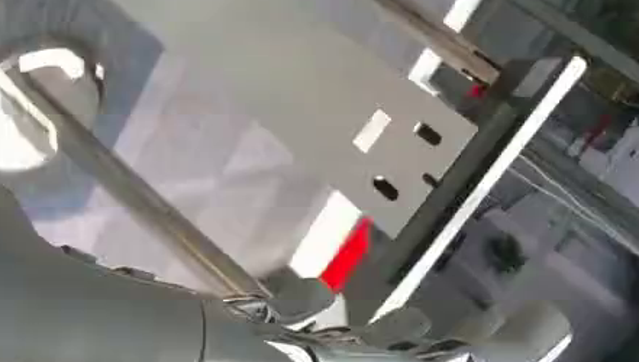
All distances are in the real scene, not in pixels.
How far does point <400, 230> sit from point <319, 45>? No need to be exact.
Best guess: 13 inches.
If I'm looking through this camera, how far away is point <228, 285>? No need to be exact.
Looks like 50 inches.
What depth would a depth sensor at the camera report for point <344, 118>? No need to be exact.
It's about 38 inches away.
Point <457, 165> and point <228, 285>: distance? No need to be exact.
Approximately 24 inches.
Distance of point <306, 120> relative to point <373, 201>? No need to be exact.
I get 7 inches.
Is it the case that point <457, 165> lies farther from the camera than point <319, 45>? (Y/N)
N.
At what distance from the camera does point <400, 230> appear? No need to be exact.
35 inches, roughly.
